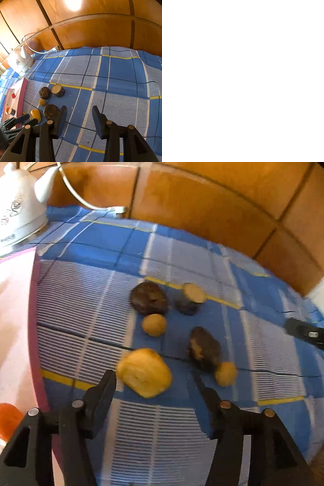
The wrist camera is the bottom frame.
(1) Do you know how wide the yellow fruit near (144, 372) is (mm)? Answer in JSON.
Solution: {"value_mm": 45}
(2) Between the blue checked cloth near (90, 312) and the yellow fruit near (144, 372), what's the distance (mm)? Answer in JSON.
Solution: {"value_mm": 91}
